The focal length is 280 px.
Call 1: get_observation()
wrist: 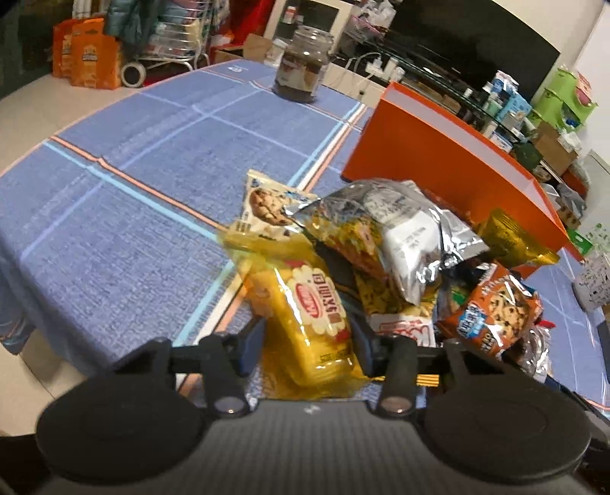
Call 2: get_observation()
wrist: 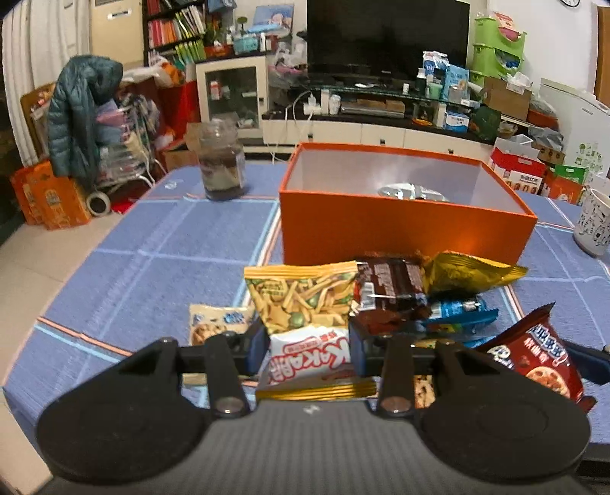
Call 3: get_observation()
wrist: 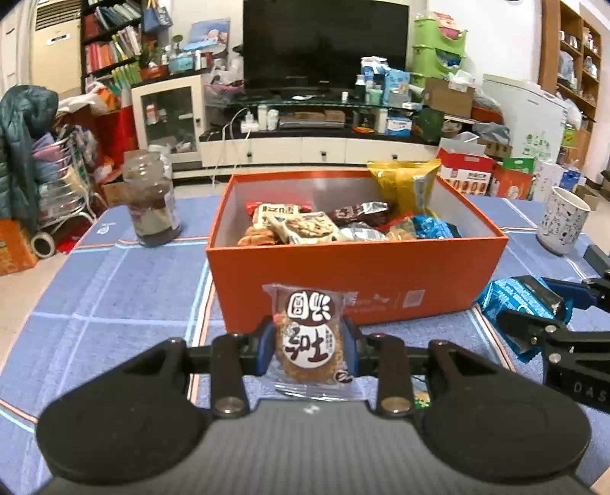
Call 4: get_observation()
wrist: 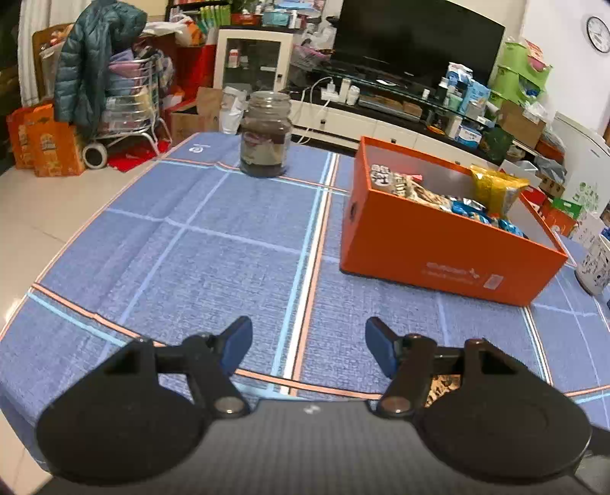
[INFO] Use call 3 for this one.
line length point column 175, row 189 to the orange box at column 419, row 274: 1.610 m.
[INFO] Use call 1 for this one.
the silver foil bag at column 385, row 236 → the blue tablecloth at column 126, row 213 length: 0.194 m.
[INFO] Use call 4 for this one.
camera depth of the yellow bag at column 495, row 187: 0.342 m.
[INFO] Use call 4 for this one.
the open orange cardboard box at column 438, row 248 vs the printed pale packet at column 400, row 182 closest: The open orange cardboard box.
